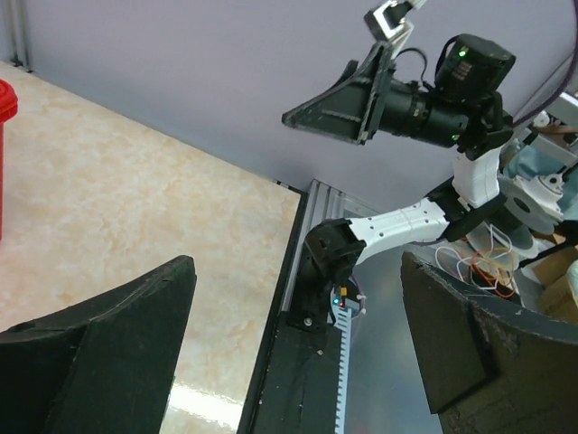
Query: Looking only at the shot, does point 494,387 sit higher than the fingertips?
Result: No.
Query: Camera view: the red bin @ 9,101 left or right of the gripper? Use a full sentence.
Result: Relative to my fingers, the red bin @ 9,101 is on my left.
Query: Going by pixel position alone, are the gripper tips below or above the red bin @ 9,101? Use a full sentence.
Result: The gripper tips appear below the red bin @ 9,101 in the image.
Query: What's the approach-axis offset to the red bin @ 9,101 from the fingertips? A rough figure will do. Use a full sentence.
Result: Ignoring sideways offset, the red bin @ 9,101 is ahead of the fingertips along the gripper's axis by 23 cm.
